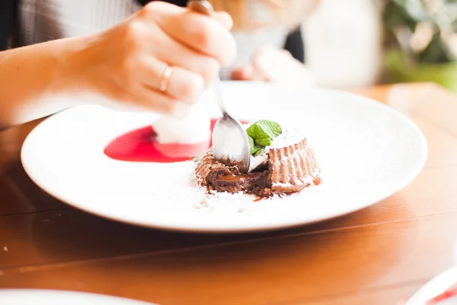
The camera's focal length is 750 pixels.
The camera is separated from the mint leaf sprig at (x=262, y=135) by 52.3 cm.
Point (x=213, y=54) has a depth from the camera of 46.3 cm.
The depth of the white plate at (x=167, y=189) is 50.6 cm.
